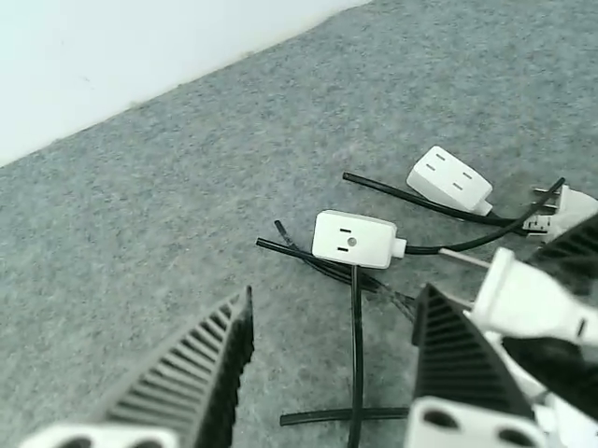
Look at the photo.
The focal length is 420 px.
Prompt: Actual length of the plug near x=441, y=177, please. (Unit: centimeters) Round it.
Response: 6 cm.

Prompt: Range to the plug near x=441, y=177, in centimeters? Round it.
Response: 28 cm.

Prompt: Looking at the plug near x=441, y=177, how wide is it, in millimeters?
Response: 32 mm.

